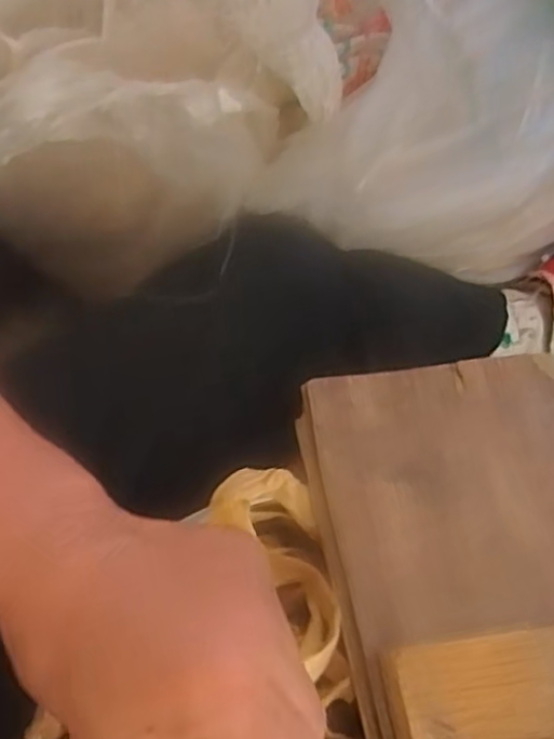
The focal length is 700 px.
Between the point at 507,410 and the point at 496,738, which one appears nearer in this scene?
the point at 496,738

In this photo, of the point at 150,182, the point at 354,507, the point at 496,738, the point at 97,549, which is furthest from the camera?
the point at 150,182

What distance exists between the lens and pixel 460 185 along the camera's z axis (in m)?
0.532

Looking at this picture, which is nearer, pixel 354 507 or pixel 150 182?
pixel 354 507

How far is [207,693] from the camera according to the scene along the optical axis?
0.653 ft

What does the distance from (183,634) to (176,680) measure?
1.2 centimetres

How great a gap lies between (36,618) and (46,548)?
21mm

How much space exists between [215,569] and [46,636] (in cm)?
5.6

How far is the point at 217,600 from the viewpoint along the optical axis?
21.7 centimetres

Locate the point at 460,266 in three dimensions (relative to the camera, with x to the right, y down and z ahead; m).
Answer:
(0.162, -0.093, 0.639)

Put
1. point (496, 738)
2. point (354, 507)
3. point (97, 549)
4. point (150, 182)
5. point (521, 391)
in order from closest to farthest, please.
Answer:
point (97, 549) < point (496, 738) < point (354, 507) < point (521, 391) < point (150, 182)

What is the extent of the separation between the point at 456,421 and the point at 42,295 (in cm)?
37.1

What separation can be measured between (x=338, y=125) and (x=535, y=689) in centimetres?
32.3

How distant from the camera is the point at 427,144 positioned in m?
0.524

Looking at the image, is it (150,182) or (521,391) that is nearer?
(521,391)

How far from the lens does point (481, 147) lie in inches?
21.40

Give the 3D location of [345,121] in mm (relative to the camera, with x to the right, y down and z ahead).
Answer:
(42, -155, 437)

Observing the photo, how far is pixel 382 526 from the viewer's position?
37.6 centimetres

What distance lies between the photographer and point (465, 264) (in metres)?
0.638

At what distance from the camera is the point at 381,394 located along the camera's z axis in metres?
0.402

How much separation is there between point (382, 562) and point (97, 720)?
0.194 m

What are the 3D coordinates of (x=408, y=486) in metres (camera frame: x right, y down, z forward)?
(0.069, 0.062, 0.388)

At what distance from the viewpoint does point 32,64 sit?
385 millimetres
